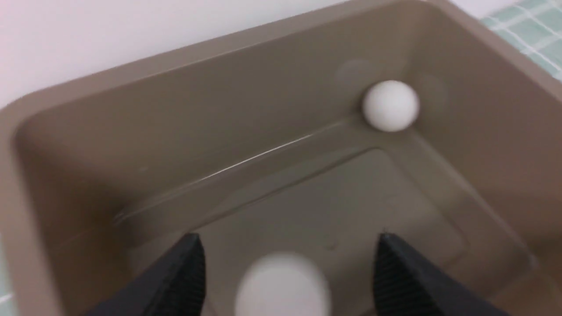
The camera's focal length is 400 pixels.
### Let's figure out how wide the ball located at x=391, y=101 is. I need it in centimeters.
Maybe 4.5 centimeters.

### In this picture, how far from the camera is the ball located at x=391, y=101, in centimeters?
The camera is 30.9 centimeters from the ball located at x=391, y=101.

